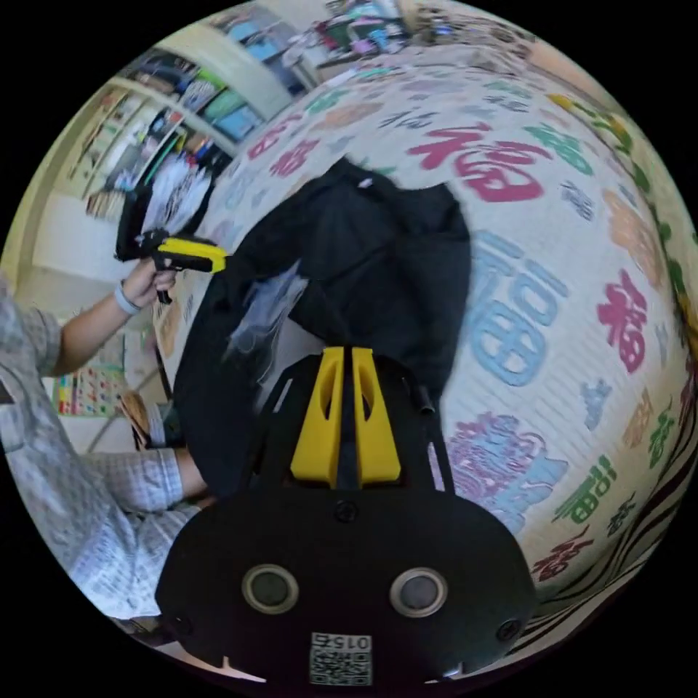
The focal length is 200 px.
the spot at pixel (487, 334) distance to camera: 6.4 inches
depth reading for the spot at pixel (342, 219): 8.6 inches
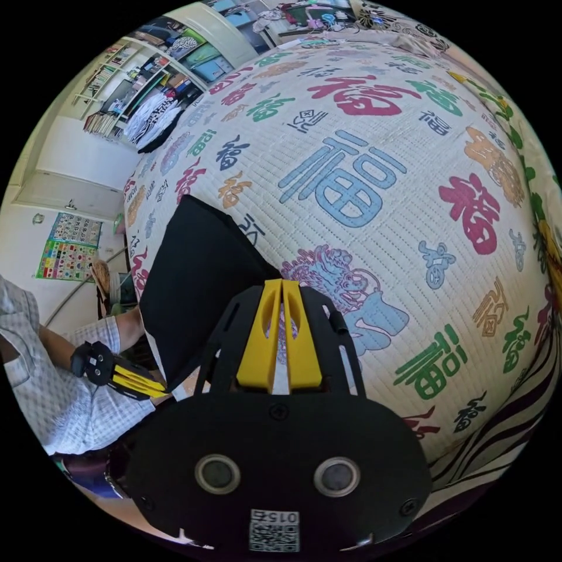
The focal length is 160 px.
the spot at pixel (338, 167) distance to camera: 6.7 inches
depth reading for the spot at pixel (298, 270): 7.4 inches
